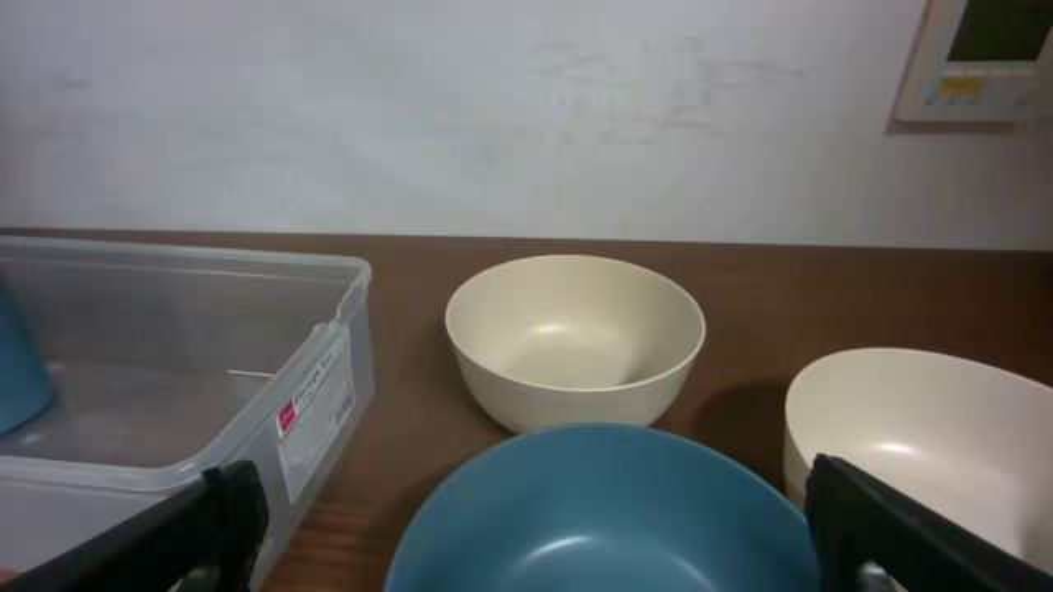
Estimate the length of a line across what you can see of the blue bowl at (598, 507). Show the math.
Real span ≈ 15.2 cm
Edge pixels: (422, 508), (793, 508)
Span in the image = 793 − 422 = 371 px
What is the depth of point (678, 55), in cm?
53.5
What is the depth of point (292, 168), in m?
0.61
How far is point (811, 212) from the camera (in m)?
0.60
